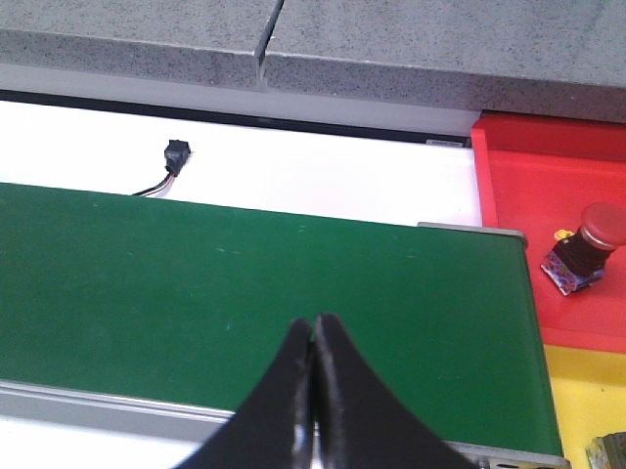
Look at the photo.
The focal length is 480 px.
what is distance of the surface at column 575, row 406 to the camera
about 0.34m
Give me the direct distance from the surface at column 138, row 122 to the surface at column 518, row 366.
about 0.44m
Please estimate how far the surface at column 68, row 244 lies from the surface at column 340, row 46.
about 0.30m
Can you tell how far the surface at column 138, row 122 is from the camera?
about 0.53m
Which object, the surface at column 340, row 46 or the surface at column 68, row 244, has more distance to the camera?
the surface at column 340, row 46
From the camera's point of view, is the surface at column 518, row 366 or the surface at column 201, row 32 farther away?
the surface at column 201, row 32
